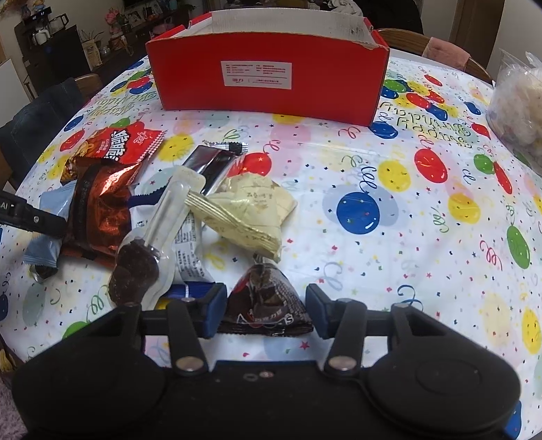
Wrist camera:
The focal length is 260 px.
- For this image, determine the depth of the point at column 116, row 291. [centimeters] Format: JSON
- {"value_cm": 16.0}
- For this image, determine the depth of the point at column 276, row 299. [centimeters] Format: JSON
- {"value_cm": 13.6}
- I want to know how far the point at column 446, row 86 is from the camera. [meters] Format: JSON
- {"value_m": 0.397}
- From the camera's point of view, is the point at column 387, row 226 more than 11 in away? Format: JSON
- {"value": false}
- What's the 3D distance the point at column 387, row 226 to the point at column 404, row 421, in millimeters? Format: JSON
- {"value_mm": 190}
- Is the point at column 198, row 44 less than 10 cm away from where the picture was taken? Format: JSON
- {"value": false}
